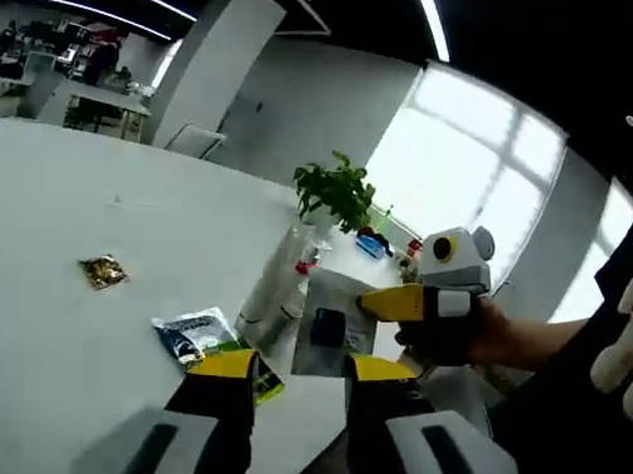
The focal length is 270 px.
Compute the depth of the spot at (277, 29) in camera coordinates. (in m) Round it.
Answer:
3.1 m.
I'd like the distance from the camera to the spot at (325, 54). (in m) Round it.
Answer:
2.8 m.
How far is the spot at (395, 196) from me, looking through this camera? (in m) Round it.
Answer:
2.5 m.
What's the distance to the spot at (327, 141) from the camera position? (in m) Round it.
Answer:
2.8 m.
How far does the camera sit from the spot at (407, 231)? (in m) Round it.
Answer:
2.4 m.
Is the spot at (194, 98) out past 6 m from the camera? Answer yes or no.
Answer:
No.
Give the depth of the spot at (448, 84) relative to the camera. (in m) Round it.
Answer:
2.2 m.
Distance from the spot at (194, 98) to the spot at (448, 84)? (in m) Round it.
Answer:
2.7 m.
